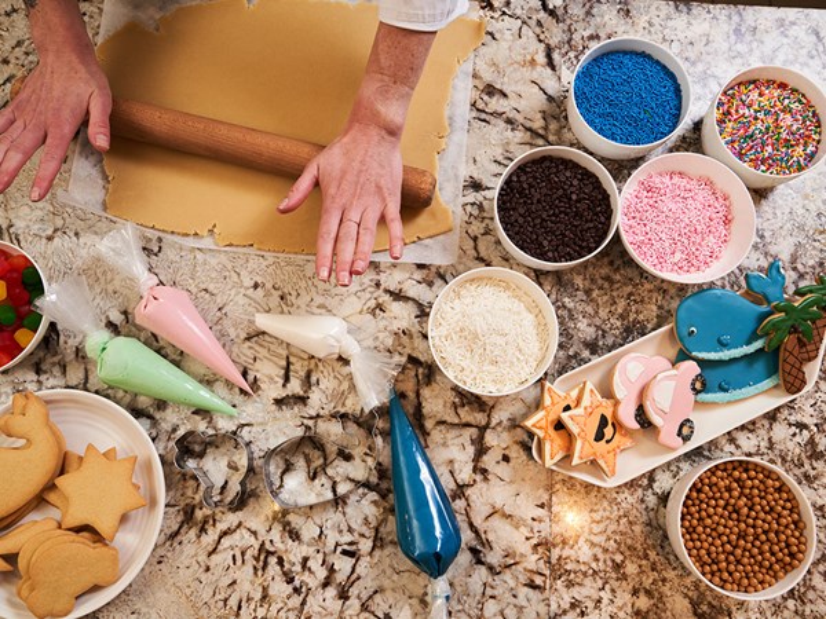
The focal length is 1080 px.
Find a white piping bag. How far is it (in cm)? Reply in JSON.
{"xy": [336, 345], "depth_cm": 107.0}
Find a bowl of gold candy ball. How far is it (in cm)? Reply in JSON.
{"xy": [742, 527], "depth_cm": 105.2}
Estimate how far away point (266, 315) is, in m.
1.086
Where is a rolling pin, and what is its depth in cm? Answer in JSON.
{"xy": [236, 145], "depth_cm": 108.2}
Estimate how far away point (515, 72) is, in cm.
116.2
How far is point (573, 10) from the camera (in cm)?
116.9
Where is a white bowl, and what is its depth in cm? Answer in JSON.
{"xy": [683, 553], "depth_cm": 104.1}
